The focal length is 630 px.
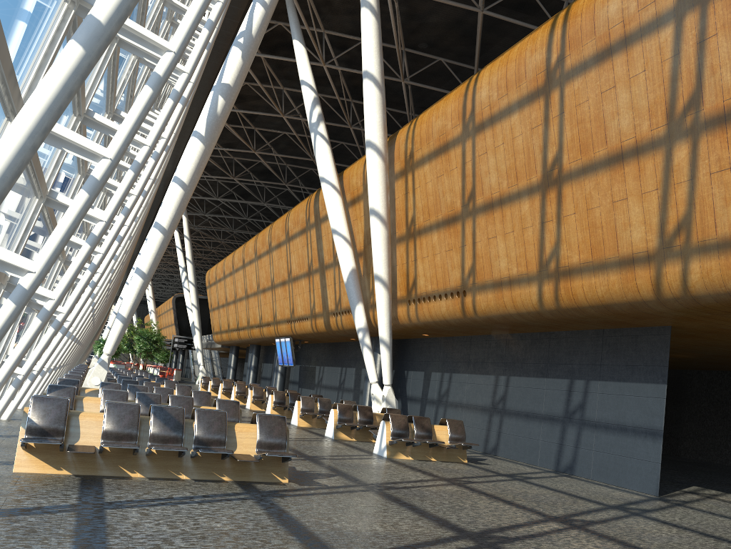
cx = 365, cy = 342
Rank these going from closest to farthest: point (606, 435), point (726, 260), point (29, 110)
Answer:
point (29, 110) < point (726, 260) < point (606, 435)

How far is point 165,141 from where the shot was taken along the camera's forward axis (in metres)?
10.7

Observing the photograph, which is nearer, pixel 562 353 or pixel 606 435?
pixel 606 435

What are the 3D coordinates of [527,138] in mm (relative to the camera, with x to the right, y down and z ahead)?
(2984, -3771, 11614)

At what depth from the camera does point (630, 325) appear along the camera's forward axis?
11.8 metres

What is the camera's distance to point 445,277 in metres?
14.8

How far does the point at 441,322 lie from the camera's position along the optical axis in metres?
15.6

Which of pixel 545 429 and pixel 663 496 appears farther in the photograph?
pixel 545 429

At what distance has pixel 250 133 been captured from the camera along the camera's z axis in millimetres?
42332

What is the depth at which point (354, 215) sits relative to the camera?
19.2m

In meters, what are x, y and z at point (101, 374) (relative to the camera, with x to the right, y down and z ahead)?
(-6.20, 0.75, 14.80)

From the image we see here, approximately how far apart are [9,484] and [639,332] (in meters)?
10.5

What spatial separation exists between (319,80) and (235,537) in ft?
108

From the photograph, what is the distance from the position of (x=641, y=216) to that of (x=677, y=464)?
12495 mm

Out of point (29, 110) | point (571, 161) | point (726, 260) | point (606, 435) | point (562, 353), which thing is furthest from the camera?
point (562, 353)

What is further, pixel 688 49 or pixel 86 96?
pixel 688 49

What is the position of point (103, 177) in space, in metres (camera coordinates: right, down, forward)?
(-2.19, -1.38, 5.27)

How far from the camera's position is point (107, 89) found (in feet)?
30.4

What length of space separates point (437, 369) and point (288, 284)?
32.2ft

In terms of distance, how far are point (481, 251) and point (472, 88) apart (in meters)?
3.33

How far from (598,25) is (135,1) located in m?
9.01

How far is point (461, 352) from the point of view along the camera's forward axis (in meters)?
17.6

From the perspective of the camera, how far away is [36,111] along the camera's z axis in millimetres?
2648
